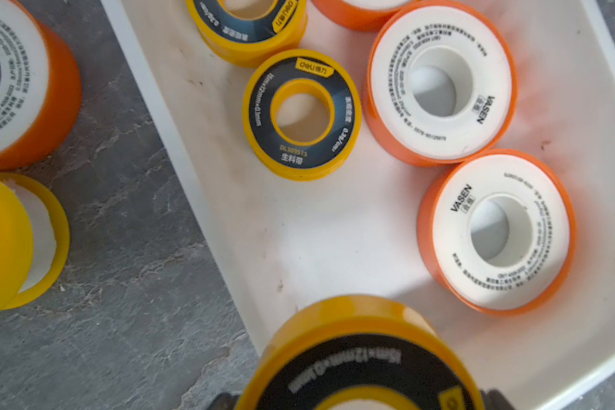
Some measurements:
1. Camera-to-orange spool @ (509, 276) range? Use inches.
7.3 inches.
2. Please check if the orange spool @ (509, 276)'s width goes beyond 1 inch. True or false?
True.
3. What's the length of the vector from the black-faced yellow spool @ (357, 345) to the orange spool @ (509, 276)? Use inches.
5.0 inches.
4. How far away does the black-faced yellow spool @ (357, 345) sit from the point where this was shot? Use inches.
3.1 inches.
